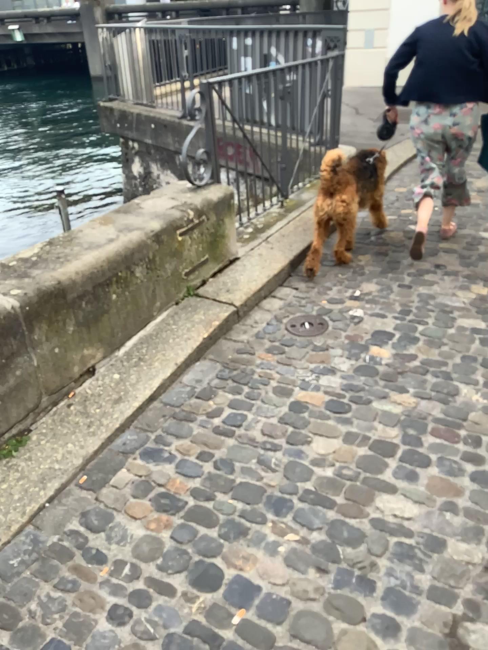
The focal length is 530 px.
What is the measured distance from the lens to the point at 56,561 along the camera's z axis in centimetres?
169

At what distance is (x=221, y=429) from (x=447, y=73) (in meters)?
2.31

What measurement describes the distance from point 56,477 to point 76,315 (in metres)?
0.69

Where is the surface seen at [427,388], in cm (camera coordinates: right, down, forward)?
(78, 30, 226)

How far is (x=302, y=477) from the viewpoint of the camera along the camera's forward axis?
1903mm

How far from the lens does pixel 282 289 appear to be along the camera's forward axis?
3252 mm

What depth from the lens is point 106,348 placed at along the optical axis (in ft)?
8.36

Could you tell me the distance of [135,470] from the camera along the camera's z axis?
79.1 inches

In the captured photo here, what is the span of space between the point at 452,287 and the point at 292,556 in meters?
1.98

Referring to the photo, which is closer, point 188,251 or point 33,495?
point 33,495

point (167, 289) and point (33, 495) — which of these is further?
point (167, 289)

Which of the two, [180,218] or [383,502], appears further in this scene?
[180,218]

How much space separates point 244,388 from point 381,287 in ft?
3.99

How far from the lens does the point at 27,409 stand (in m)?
2.17

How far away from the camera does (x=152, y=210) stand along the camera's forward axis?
2891 mm

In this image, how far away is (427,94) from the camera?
3002mm

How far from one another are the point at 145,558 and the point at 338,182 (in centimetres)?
227

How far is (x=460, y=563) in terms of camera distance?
61.0 inches

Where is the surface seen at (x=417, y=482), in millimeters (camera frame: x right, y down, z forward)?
(598, 567, 1829)

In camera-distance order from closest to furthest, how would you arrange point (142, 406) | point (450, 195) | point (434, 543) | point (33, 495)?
point (434, 543) < point (33, 495) < point (142, 406) < point (450, 195)

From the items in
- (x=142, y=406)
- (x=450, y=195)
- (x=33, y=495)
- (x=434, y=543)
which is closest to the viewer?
(x=434, y=543)

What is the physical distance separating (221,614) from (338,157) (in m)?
2.46

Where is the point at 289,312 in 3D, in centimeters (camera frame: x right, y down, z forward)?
(26, -3, 298)
